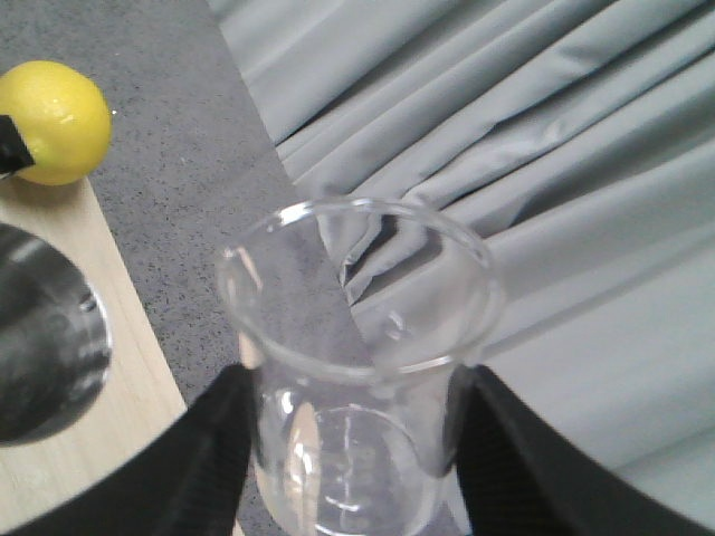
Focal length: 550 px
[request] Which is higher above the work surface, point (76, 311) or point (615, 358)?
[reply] point (615, 358)
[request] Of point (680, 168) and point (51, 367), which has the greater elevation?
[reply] point (680, 168)
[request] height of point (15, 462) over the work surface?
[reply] 0.019 m
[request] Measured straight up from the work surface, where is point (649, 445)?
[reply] 0.236 m
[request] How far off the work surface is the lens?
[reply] 0.288 m
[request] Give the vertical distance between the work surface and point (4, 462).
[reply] 0.019 m
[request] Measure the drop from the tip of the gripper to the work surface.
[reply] 0.231 m
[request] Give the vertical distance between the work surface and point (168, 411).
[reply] 0.020 m
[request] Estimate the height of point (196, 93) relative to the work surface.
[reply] 0.000 m
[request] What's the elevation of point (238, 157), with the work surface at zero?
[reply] 0.000 m
